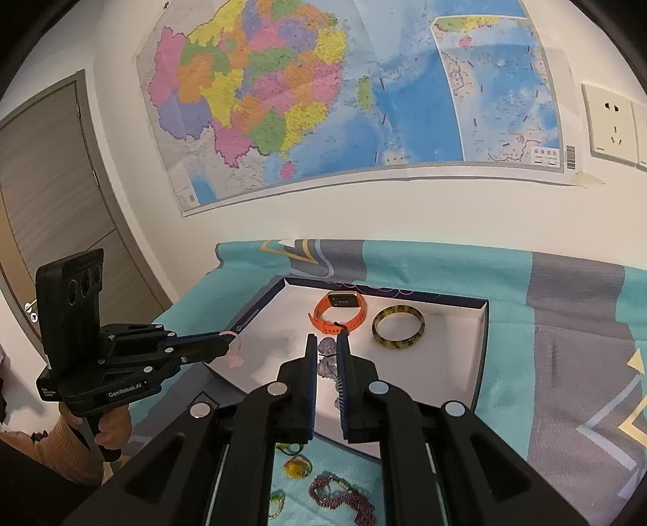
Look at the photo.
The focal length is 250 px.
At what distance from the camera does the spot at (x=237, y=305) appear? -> about 425 mm
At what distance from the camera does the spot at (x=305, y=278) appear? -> about 370 mm
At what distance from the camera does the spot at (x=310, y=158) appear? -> about 352 mm
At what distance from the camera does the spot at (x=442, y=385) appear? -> about 200 mm
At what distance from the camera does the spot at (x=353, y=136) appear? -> about 295 mm
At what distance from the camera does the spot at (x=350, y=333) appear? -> about 292 mm
